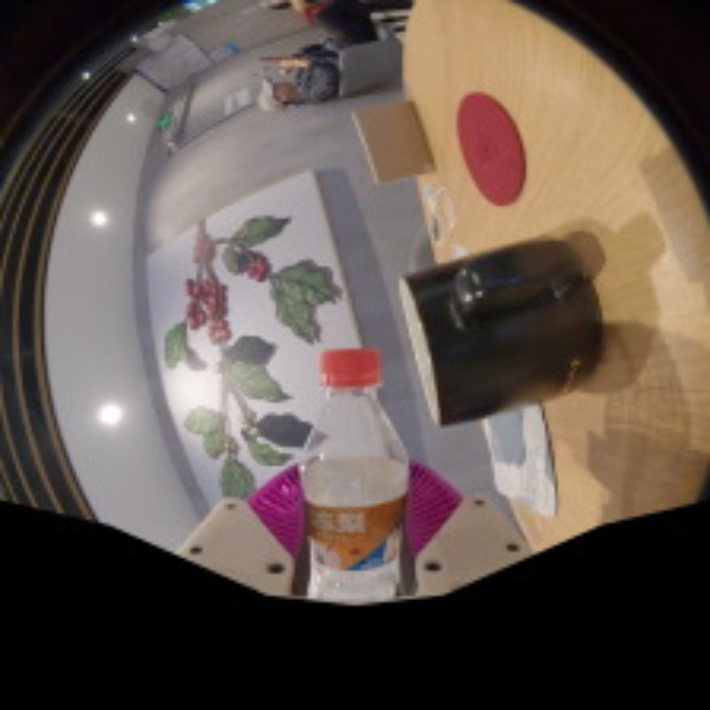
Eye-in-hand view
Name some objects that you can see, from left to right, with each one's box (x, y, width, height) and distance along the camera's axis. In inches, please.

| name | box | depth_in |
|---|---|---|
| coffee plant painting | [149, 174, 212, 330] | 49.9 |
| black mug | [399, 238, 203, 187] | 3.6 |

